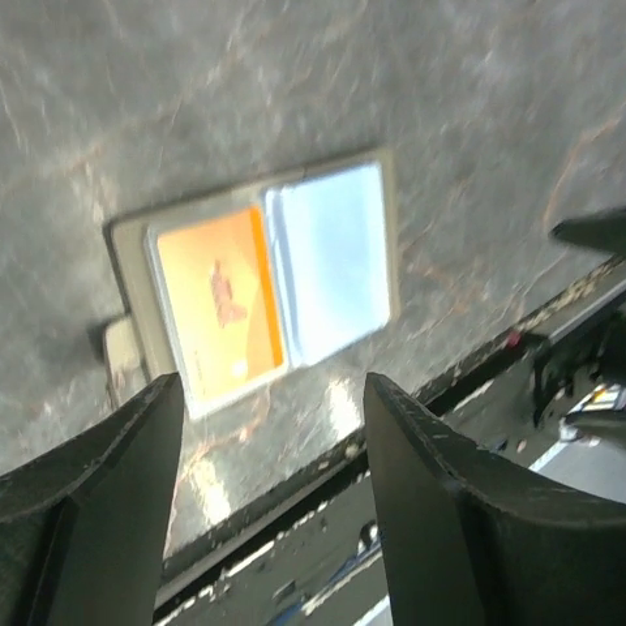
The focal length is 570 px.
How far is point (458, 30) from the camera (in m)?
0.32
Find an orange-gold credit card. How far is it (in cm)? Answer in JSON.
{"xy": [215, 264], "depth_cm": 25.7}
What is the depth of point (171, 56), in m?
0.23
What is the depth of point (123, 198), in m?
0.24
